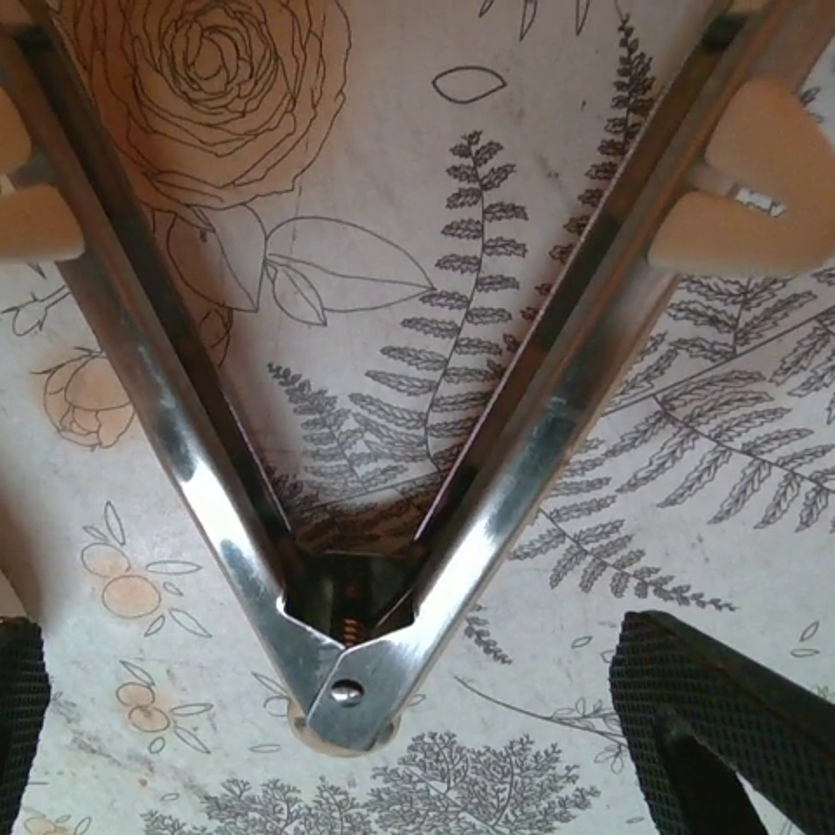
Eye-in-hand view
the floral cloth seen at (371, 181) L-R distance from jaws: 6 mm to the right
the floral cloth forward distance from tips along the gripper's axis: 30 mm
Up/down (gripper camera) from the tool axis to the floral cloth: up
